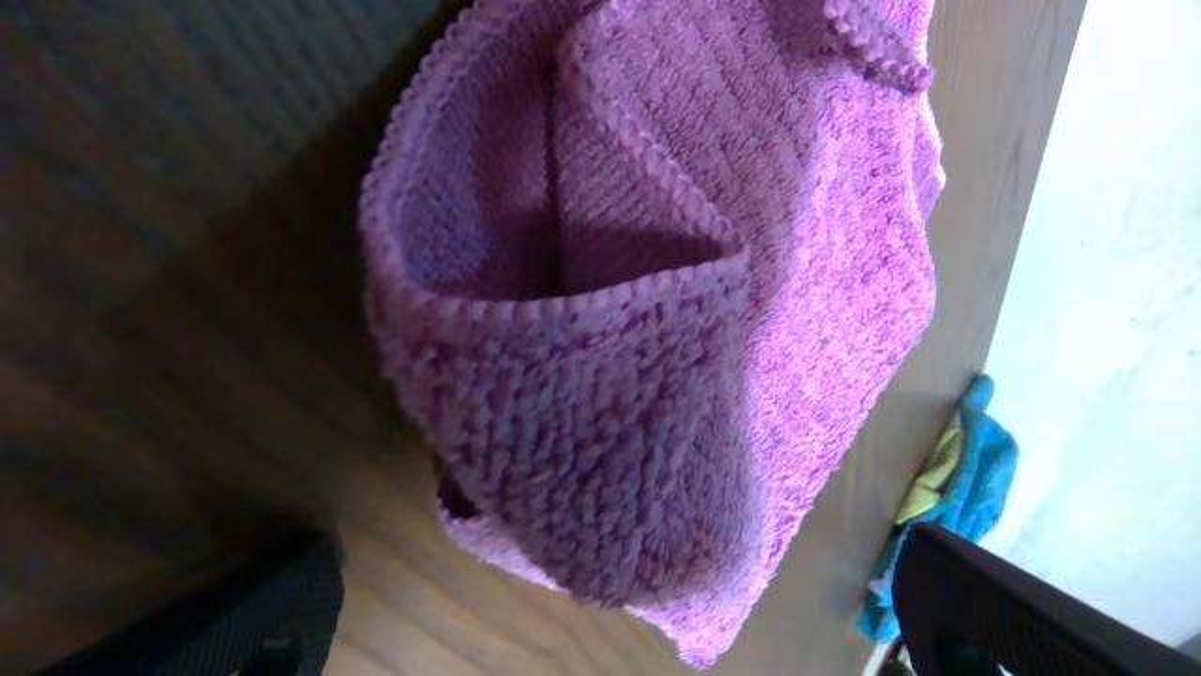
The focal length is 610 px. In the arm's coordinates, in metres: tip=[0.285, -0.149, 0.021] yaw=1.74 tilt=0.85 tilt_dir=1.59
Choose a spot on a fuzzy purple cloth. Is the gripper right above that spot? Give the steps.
Fuzzy purple cloth: at (652, 186)
Where the gripper would land: (464, 453)
Offset right in the picture ≈ 0.015 m
Offset up in the picture ≈ 0.054 m
Picture right, in the arm's axes = (cos(yaw), sin(yaw)) = (cos(1.74), sin(1.74)) = (-0.168, 0.986)
Picture up, in the arm's axes = (-sin(yaw), cos(yaw)) = (-0.986, -0.168)
Move = offset right × picture right + offset up × picture up = 0.015 × (-0.168, 0.986) + 0.054 × (-0.986, -0.168) = (-0.056, 0.006) m
Goal = tip + move = (0.285, -0.149) + (-0.056, 0.006) = (0.229, -0.143) m
Length of the move = √((-0.056)² + 0.006²) = 0.056 m
Lined up (within 0.02 m)? 0.056 ≥ 0.02, so no
